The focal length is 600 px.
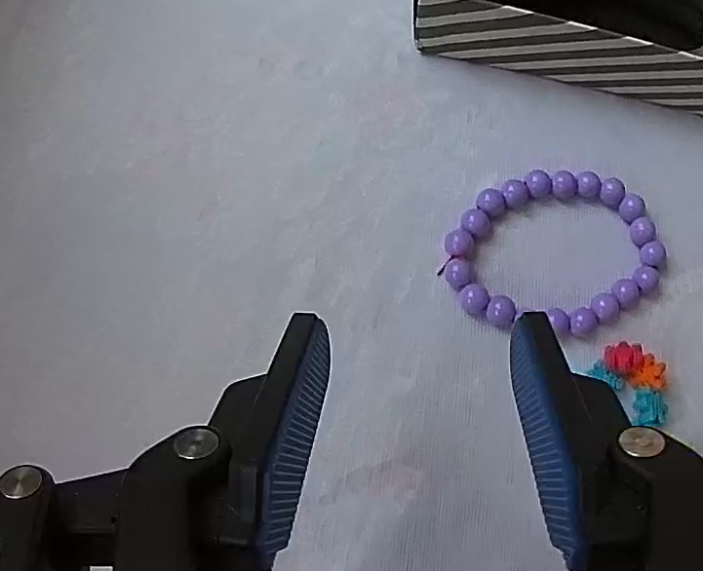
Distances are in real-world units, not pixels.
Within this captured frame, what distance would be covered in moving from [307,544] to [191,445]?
107 mm

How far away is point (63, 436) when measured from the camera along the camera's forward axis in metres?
0.19

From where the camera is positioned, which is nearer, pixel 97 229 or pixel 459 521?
pixel 459 521

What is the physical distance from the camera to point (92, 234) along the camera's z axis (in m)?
0.20

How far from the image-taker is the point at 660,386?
17.0 centimetres

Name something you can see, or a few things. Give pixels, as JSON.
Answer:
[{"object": "purple bracelet", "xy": [554, 253]}]

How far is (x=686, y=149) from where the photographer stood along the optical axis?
0.20m

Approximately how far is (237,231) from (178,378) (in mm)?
53

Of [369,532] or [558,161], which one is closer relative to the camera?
[369,532]

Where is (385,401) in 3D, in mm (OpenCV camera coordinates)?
(10, 36, 184)

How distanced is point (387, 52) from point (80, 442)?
180mm

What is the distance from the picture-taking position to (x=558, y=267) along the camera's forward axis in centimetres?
19.0

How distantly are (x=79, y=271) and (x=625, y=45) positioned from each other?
204mm

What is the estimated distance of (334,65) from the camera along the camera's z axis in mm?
212

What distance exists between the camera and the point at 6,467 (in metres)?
0.18

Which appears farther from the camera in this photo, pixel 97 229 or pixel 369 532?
pixel 97 229

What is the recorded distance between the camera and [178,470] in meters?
0.08

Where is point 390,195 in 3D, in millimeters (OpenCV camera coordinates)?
(13, -30, 199)
